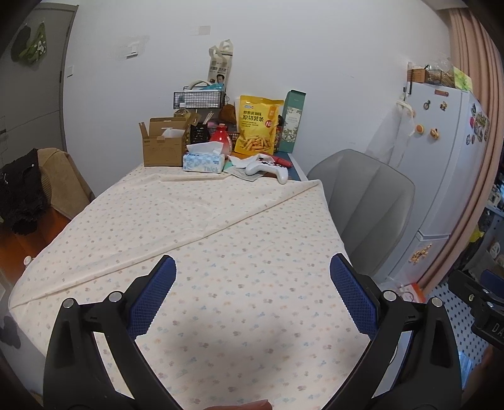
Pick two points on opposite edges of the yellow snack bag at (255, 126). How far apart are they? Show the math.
Actual span ≈ 17.7 cm
Edges: (239, 124), (276, 129)
Span in pixels = √((276 - 239)² + (129 - 124)²) = 37 px
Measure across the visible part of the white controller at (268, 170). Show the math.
Actual span ≈ 14.8 cm
Edges: (248, 165), (288, 176)
Span in pixels = √((288 - 248)² + (176 - 165)²) = 41 px
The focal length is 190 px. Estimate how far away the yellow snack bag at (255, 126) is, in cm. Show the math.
Distance from the camera = focal length × actual span / span in pixels = 190 × 17.7 / 37 = 90.9 cm
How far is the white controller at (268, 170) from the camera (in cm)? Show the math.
Distance from the camera = focal length × actual span / span in pixels = 190 × 14.8 / 41 = 68.6 cm
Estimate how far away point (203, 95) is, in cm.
84.9
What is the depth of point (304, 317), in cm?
26.2
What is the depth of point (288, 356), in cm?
20.2
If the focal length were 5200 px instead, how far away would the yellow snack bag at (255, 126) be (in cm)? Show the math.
Distance from the camera = focal length × actual span / span in pixels = 5200 × 17.7 / 37 = 2487.6 cm
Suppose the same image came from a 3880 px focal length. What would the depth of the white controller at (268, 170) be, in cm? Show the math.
Distance from the camera = focal length × actual span / span in pixels = 3880 × 14.8 / 41 = 1400.6 cm
